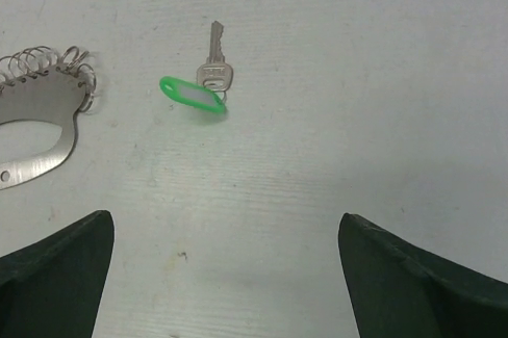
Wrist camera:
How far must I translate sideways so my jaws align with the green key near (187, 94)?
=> 1.0 in left
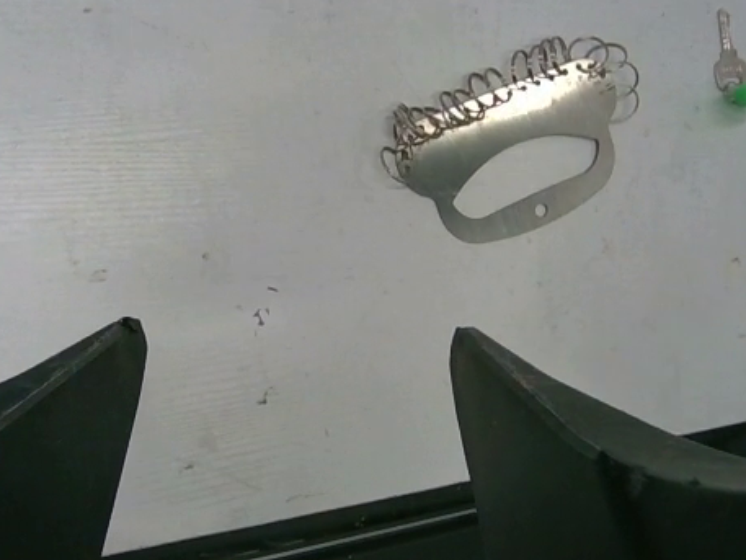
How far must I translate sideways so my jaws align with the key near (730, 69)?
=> 10.7 in right
